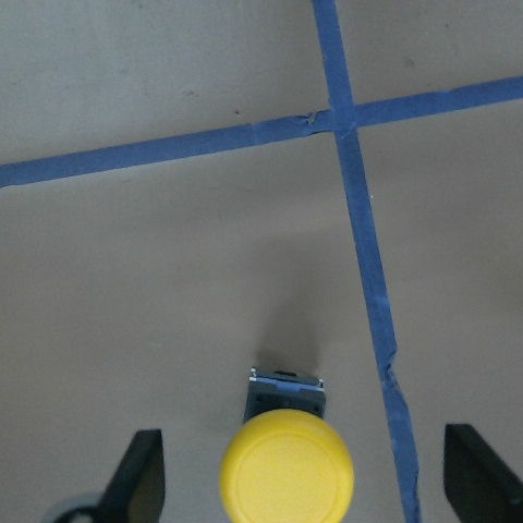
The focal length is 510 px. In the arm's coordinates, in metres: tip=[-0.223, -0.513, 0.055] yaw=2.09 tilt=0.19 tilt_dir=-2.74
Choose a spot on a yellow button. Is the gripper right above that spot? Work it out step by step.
Yellow button: pixel (287, 469)
Spot straight below the gripper: (300, 440)
Gap right in the picture ≈ -0.004 m
Gap up in the picture ≈ -0.009 m
Picture right, in the arm's axes = (cos(yaw), sin(yaw)) = (cos(2.09), sin(2.09)) = (-0.496, 0.868)
Picture up, in the arm's axes = (-sin(yaw), cos(yaw)) = (-0.868, -0.496)
Move = gap right · picture right + gap up · picture up = -0.004 · (-0.496, 0.868) + (-0.009) · (-0.868, -0.496) = (0.010, 0.001) m
Goal = tip + move = (-0.223, -0.513) + (0.010, 0.001) = (-0.213, -0.512) m
Distance to move = √(0.010² + 0.001²) = 0.010 m
Lined up (within 0.02 m)? 0.010 < 0.02, so yes
